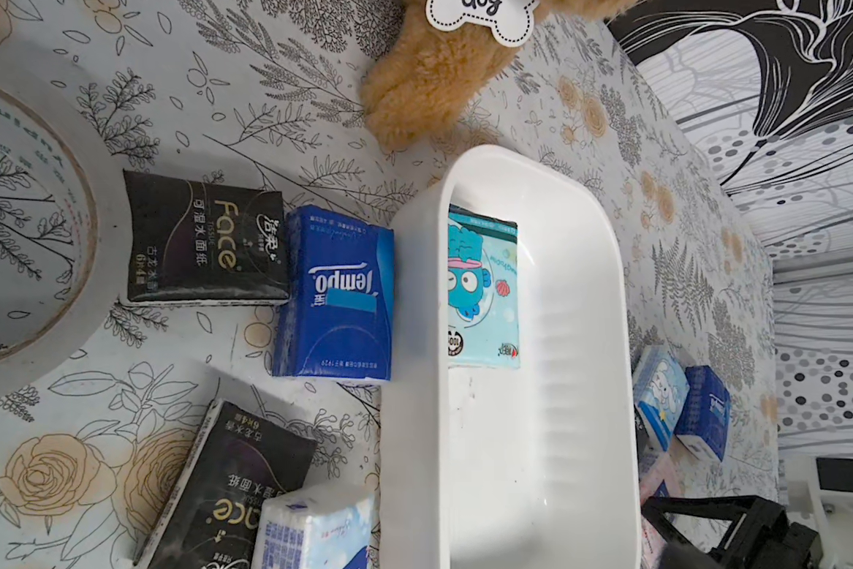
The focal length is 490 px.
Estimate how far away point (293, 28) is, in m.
0.267
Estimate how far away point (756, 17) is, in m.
0.488
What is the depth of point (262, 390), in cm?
22.9
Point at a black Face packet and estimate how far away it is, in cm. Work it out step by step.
Position in the image: (210, 244)
Edge pixels: (206, 183), (206, 304)
Apparent size = 304 − 183 = 121 px
Real size ≈ 4.6 cm
Depth = focal length × real size / apparent size = 490 × 4.6 / 121 = 18.6 cm
